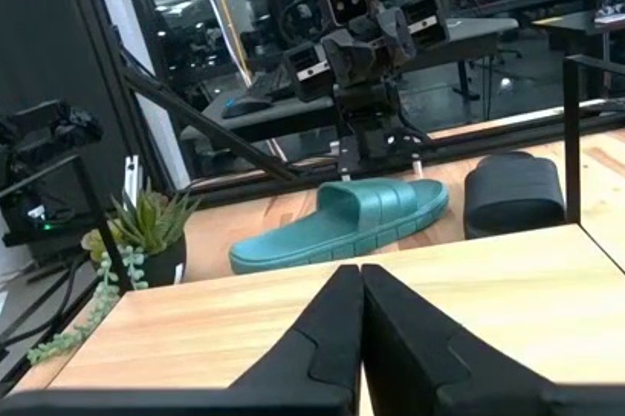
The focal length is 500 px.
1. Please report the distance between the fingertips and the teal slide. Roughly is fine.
0.42m
